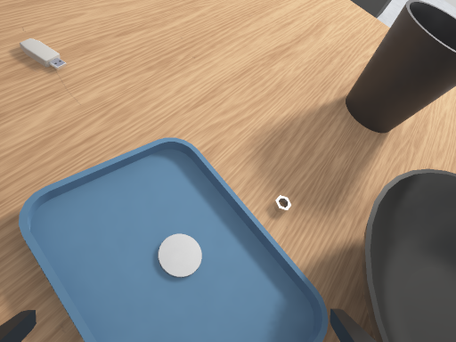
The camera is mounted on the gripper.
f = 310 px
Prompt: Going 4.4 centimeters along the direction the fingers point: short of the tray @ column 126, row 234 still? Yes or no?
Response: yes

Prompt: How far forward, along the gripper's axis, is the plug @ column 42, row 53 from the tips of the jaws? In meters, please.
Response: The plug @ column 42, row 53 is 0.117 meters ahead.

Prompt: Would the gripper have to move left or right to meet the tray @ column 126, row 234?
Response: The tray @ column 126, row 234? left.

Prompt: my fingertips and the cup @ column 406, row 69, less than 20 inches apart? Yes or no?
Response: yes

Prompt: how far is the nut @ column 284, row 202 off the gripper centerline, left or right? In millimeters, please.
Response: Best guess: 54 millimeters to the right.

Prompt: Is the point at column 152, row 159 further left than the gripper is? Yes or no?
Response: yes

